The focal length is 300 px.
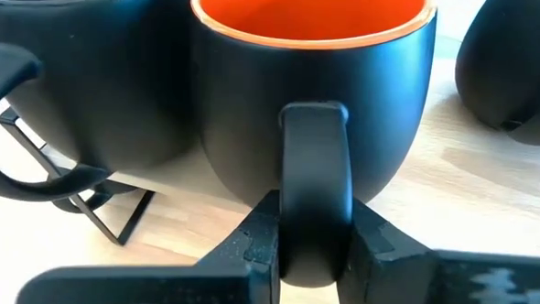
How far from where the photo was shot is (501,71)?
18.2cm

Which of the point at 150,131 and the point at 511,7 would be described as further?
the point at 511,7

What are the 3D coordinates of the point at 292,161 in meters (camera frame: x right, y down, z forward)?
(0.006, 0.003, 0.081)

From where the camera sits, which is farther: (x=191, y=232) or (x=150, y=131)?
(x=191, y=232)

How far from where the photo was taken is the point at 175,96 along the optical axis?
0.15 meters

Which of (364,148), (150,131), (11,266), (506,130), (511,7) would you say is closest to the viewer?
(364,148)

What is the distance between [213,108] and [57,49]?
6.3 centimetres

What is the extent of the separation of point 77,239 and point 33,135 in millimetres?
172

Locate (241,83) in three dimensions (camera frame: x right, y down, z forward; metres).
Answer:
(-0.009, -0.022, 0.097)

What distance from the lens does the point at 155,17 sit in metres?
0.12

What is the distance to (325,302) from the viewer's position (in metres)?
0.28

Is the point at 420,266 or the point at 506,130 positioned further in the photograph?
the point at 506,130

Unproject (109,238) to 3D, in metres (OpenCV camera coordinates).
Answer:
(-0.162, 0.087, 0.304)

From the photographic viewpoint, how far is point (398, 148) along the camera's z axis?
116 mm

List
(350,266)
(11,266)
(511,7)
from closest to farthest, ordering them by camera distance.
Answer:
(350,266), (511,7), (11,266)

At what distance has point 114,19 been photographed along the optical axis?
11.3 cm

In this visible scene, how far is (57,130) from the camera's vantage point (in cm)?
14.1

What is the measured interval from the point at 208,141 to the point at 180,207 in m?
0.24

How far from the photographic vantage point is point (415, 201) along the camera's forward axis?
18.3 centimetres

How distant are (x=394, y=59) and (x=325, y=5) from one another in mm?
68

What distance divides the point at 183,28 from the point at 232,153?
0.06m

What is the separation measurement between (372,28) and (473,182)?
126 millimetres

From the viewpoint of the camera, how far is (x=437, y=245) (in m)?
0.17
